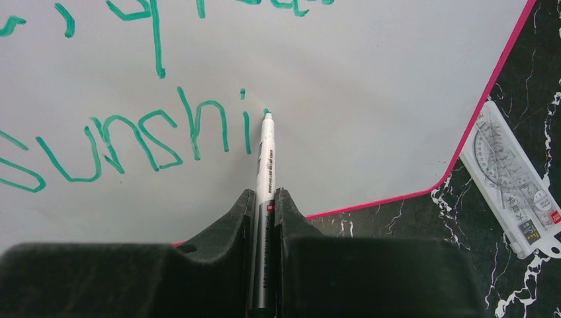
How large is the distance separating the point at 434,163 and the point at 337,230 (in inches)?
4.54

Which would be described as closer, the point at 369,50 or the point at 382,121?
the point at 369,50

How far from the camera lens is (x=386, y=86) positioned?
193 millimetres

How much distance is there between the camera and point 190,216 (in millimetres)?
234

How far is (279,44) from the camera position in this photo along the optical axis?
16.0 centimetres

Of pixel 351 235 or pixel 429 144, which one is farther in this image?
pixel 351 235

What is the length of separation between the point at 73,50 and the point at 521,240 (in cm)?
44.4

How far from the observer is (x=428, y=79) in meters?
0.197

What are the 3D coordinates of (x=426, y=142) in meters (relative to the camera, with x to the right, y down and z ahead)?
(0.120, -0.016, 0.236)

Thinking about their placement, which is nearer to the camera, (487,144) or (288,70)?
(288,70)

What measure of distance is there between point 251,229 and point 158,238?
165 millimetres

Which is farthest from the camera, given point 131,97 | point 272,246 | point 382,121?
point 382,121

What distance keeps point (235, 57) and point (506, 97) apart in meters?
0.374

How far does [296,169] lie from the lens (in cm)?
22.5

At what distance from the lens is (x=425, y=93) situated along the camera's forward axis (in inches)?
8.01

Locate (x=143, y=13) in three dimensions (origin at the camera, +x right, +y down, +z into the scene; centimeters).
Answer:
(-6.7, -7.2, 13.7)

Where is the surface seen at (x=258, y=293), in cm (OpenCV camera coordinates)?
(-0.8, 4.3, 9.4)

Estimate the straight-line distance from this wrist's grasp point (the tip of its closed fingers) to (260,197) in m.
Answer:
0.015

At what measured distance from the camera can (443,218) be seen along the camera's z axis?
0.319 m

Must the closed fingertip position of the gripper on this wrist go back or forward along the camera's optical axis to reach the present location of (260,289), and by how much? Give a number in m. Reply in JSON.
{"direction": "back", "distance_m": 0.054}

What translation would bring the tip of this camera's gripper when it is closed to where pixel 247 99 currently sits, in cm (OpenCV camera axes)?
(-1.4, -5.6, 2.9)

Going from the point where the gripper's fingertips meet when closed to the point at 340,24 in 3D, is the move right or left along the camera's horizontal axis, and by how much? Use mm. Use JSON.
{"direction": "right", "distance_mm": 41}

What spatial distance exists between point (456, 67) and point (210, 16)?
164 mm

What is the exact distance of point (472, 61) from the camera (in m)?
0.194

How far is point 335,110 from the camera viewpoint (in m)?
0.197

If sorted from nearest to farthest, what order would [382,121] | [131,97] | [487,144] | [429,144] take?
[131,97], [382,121], [429,144], [487,144]

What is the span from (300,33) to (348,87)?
49mm
